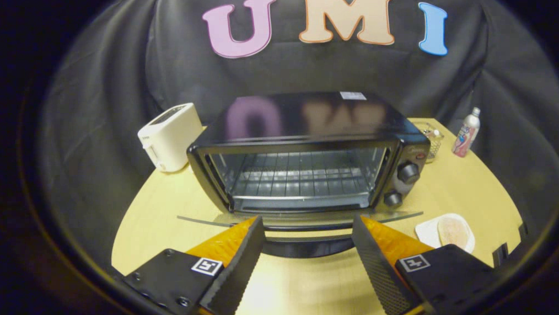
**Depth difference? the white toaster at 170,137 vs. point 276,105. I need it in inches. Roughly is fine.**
Subtracting the depth of point 276,105 from that of the white toaster at 170,137 gives 5 inches.

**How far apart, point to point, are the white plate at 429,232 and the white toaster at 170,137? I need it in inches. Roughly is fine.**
The Euclidean distance from the white plate at 429,232 to the white toaster at 170,137 measures 25 inches.

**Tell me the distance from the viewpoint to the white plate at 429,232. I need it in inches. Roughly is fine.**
The white plate at 429,232 appears at a camera distance of 9 inches.

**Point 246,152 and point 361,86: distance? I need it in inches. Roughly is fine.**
The 3D distance between point 246,152 and point 361,86 comes to 22 inches.

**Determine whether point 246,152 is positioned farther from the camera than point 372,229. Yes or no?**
yes

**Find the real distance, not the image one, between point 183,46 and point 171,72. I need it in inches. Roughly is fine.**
distance from point 183,46 to point 171,72 is roughly 6 inches

